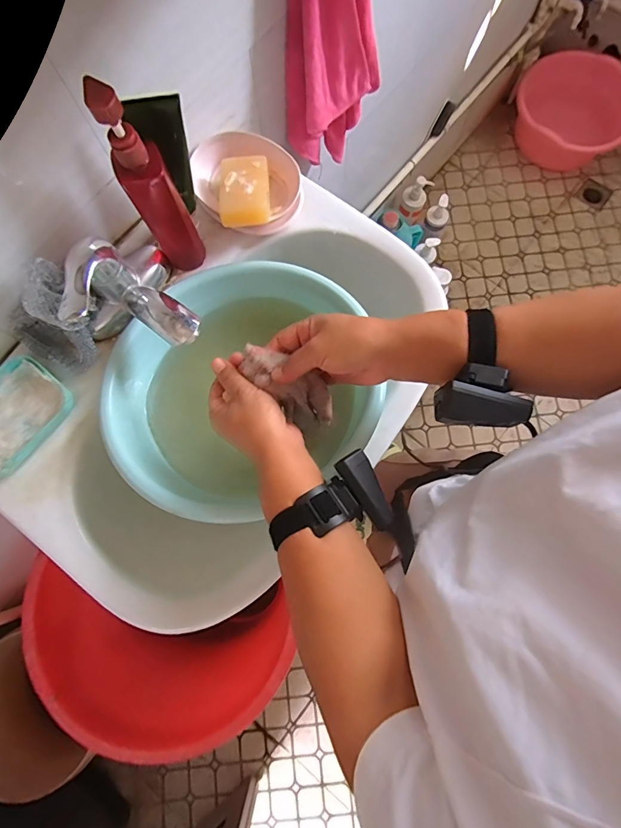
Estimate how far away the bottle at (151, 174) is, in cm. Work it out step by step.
Edge pixels: (90, 75), (188, 272)
True size ≈ 22.6 cm
Apparent size = sqrt((188 - 90)^2 + (272 - 75)^2) = 220 px
Focal length ≈ 420 px
Distance = focal length * true size / apparent size = 420 * 22.6 / 220 = 43.1 cm
